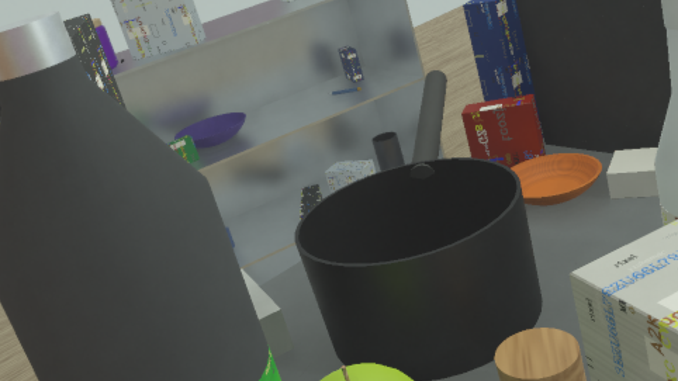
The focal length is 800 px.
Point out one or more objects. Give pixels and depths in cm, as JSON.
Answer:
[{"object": "bottle", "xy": [132, 302], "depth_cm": 28.1}, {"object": "box", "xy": [504, 130], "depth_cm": 79.8}, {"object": "bowl", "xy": [556, 177], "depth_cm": 77.9}, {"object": "pot", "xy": [432, 291], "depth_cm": 52.2}]

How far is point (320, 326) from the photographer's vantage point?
2.155 feet

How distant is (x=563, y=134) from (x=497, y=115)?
3.87 inches

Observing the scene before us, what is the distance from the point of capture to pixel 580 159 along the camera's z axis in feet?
2.528

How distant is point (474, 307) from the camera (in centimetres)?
53.2

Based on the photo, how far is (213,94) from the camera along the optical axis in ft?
6.721

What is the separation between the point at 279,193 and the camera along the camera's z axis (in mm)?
2188

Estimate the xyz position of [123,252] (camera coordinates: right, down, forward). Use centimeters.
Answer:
(-7.3, 2.1, 27.5)

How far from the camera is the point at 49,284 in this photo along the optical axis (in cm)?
27.5

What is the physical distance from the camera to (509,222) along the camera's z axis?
0.538m

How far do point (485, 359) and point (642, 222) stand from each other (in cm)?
21.0

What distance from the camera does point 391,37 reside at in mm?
2001

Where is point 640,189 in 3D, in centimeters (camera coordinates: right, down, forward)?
(26.4, -0.1, 70.0)
